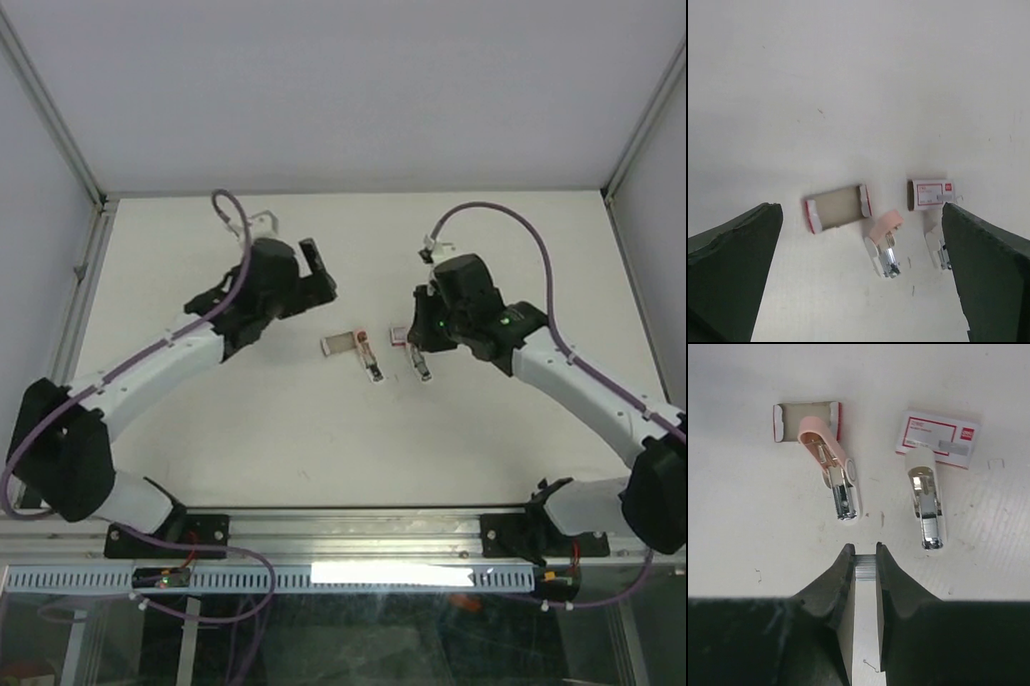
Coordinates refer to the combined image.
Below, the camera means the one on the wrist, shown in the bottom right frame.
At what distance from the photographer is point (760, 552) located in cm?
32.8

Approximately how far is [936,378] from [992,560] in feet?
0.58

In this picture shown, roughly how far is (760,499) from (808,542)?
7.4 centimetres

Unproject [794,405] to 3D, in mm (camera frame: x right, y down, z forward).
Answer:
(-67, -113, 289)

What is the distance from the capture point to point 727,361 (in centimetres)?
31.0

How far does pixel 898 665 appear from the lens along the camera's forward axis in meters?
0.06

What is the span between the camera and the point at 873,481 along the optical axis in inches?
10.93

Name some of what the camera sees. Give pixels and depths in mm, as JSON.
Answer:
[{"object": "staples", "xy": [865, 569], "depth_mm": 145}, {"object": "stapler", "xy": [835, 467], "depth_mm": 270}, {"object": "greyish inner tray", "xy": [794, 417], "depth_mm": 292}, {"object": "red-and-white sleeve", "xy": [937, 439], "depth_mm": 243}]

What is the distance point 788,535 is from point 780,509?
30mm

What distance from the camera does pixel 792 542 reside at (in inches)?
12.36

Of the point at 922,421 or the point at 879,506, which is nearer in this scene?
the point at 922,421

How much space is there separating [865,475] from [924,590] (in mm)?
205

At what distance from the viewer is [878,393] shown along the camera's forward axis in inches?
10.44

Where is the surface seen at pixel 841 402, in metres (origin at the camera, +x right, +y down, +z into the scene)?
(-0.018, -0.112, 0.277)

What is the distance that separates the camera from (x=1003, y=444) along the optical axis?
0.782 ft

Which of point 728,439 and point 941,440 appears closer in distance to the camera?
point 941,440

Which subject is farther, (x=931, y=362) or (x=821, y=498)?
(x=821, y=498)

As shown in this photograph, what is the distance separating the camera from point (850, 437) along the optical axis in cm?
27.9
